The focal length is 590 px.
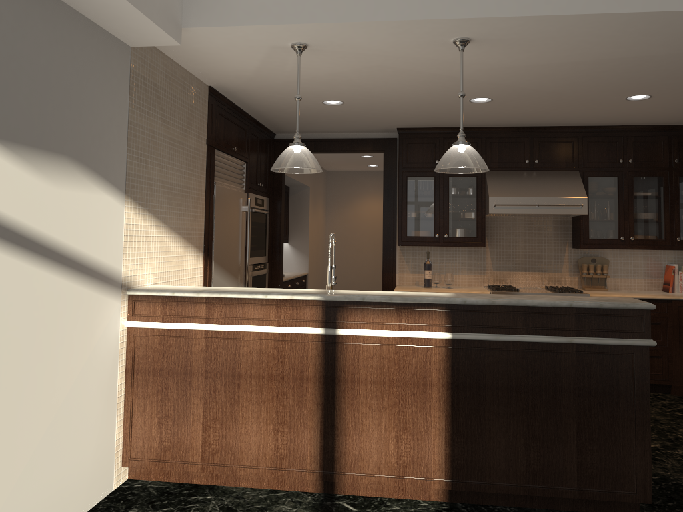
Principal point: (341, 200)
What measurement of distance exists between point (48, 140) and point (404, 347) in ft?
6.68

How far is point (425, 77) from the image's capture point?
14.2ft

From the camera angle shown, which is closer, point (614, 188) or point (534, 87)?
point (534, 87)

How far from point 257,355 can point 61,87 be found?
1.70 meters

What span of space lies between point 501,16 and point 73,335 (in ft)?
8.91

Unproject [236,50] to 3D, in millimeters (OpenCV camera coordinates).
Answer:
(-670, -958, 3758)

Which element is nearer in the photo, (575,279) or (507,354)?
(507,354)

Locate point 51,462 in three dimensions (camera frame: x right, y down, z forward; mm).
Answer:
(-1325, 1196, 2686)

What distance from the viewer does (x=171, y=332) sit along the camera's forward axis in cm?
334

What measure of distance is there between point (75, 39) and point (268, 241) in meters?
3.88

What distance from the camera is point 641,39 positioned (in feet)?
11.3

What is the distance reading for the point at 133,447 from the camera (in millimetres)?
3330

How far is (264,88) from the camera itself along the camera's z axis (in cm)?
470

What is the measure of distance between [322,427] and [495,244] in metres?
3.69

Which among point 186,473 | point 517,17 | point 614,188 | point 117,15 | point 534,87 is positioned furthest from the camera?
point 614,188

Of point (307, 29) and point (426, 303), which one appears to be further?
point (307, 29)

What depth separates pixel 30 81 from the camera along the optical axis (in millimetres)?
2529

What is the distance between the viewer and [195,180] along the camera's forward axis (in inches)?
172

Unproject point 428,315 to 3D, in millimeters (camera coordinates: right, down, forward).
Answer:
(468, 616, 3165)

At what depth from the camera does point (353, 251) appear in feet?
33.1

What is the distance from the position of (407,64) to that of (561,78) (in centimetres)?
119

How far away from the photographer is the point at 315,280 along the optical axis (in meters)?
9.16

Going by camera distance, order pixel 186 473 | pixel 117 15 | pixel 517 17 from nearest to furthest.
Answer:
1. pixel 117 15
2. pixel 517 17
3. pixel 186 473
